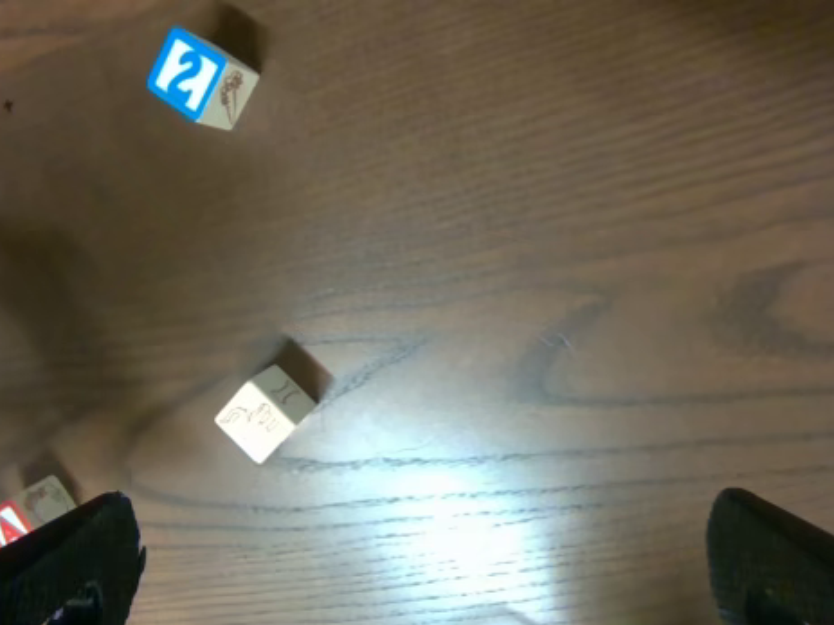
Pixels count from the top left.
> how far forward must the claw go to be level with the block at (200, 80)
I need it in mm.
194 mm
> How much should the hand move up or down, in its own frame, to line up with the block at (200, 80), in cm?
up: 6.2 cm
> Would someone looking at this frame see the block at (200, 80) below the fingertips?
no
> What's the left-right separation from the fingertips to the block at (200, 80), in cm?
left: 9.2 cm
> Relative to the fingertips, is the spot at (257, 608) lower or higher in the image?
lower
